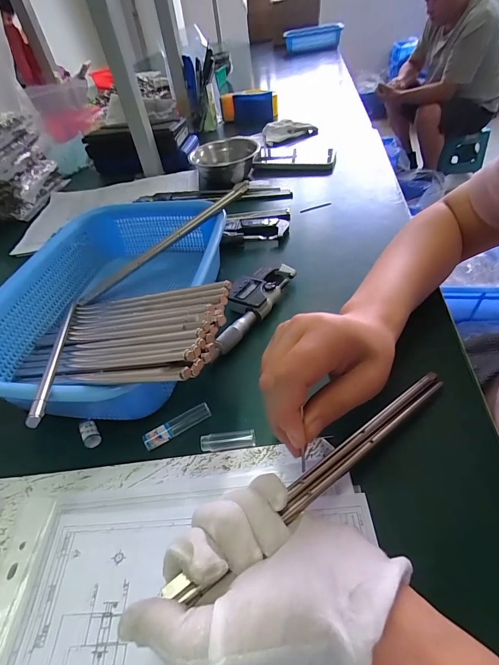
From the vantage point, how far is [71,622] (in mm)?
197

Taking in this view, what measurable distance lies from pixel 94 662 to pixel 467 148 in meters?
2.204

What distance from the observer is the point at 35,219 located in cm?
58.0

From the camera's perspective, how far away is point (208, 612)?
0.146 m

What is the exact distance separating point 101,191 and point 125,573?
637mm

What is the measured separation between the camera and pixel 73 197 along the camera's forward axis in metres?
0.632

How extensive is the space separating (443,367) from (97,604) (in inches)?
14.11

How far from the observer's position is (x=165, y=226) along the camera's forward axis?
0.440 m

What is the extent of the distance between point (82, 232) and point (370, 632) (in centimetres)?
46.6

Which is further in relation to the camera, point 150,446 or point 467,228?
point 467,228

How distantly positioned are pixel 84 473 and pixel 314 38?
1.827 metres

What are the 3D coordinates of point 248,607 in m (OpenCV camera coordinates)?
(-0.001, 0.111, 0.136)

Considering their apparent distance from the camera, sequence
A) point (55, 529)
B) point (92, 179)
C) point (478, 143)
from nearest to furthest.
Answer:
point (55, 529)
point (92, 179)
point (478, 143)

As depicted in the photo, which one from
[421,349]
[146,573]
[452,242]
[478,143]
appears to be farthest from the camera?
[478,143]

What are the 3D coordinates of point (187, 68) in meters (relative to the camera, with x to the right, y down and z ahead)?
(-0.143, -0.612, 0.776)

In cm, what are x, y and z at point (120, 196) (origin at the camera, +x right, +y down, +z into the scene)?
(-24.4, -25.8, 63.4)

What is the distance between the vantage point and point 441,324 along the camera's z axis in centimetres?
35.4

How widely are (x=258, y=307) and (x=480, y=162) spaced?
6.495 ft

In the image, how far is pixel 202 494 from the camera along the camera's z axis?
0.781ft

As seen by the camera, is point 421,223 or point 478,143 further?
point 478,143

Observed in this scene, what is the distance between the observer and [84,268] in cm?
42.8

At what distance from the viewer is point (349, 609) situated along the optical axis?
0.133m
